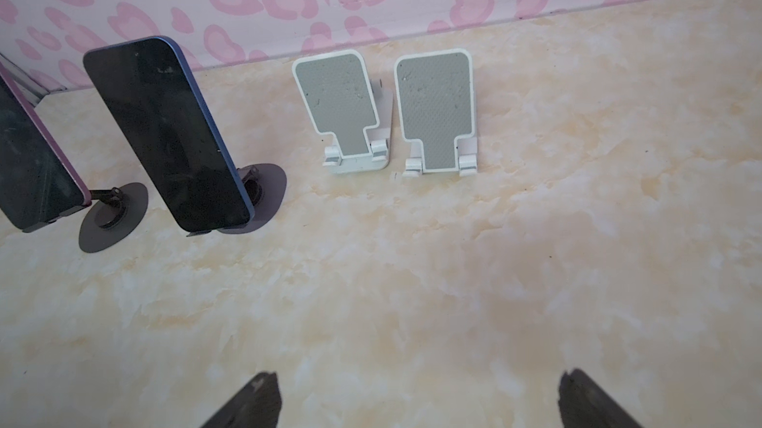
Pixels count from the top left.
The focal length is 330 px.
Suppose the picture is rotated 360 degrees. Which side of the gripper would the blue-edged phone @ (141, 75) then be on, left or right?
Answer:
left
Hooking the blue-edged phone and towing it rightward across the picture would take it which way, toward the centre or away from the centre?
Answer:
toward the centre
